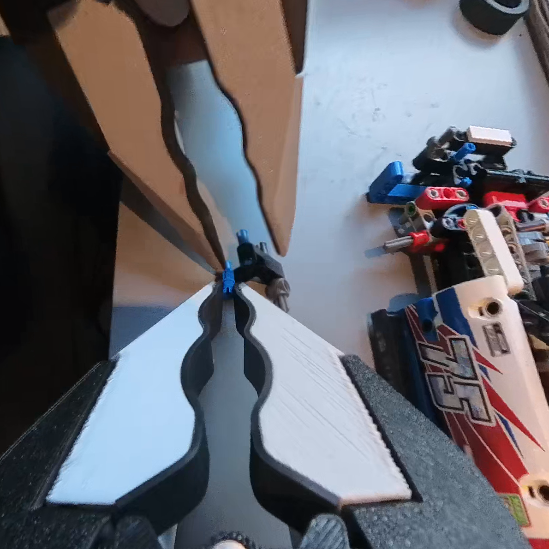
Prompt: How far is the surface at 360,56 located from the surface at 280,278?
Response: Estimated: 170 millimeters.

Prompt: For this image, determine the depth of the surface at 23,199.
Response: Its depth is about 242 millimeters.

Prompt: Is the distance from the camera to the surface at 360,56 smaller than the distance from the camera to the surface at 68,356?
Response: no

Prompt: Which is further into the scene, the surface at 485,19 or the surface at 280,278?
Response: The surface at 485,19 is more distant.

